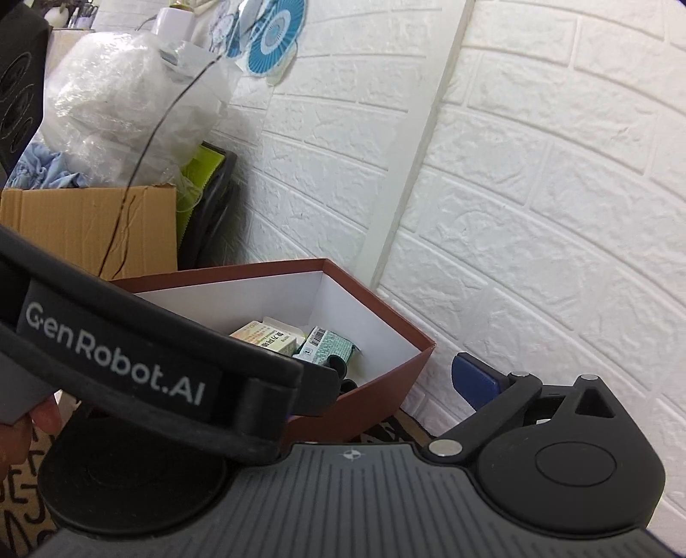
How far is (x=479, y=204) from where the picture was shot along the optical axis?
28.6 cm

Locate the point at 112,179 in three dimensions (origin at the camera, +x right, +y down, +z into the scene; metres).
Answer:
(-0.395, -0.160, 0.399)

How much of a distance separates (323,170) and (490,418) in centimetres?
42.3

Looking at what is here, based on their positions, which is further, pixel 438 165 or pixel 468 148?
pixel 438 165

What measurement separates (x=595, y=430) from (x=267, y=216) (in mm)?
560

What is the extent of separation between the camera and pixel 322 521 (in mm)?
38

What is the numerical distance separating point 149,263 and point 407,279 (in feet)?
1.286

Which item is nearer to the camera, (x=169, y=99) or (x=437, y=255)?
(x=437, y=255)

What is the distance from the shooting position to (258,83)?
568 mm

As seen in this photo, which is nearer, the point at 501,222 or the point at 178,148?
the point at 501,222

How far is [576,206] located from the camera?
0.220 meters

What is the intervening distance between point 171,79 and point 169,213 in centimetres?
23.3

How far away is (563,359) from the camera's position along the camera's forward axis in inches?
9.25

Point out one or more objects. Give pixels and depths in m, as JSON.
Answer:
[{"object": "cardboard box", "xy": [86, 227], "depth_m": 0.354}, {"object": "blue paper fan", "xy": [269, 38], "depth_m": 0.538}]

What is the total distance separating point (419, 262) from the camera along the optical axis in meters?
0.341

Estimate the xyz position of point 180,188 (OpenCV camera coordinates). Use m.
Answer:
(-0.298, -0.153, 0.483)

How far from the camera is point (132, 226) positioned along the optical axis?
0.412 metres

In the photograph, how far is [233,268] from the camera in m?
0.317
